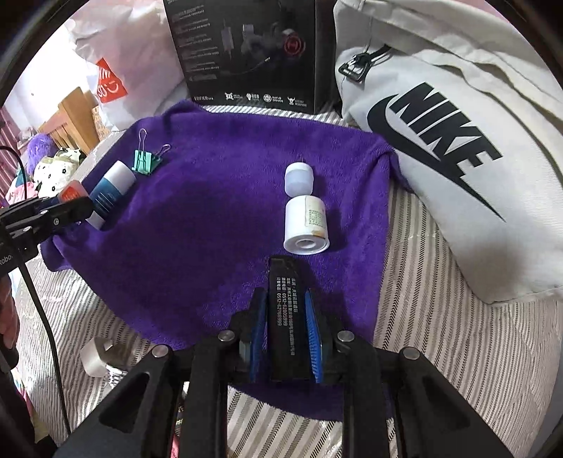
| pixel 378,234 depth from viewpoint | 0.12 m. |
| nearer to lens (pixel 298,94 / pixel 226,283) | Pixel 226,283. |
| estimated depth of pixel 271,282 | 0.13 m. |
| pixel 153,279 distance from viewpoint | 0.15 m. |
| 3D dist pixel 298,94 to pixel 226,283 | 0.24 m. |
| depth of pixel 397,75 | 0.13 m. |
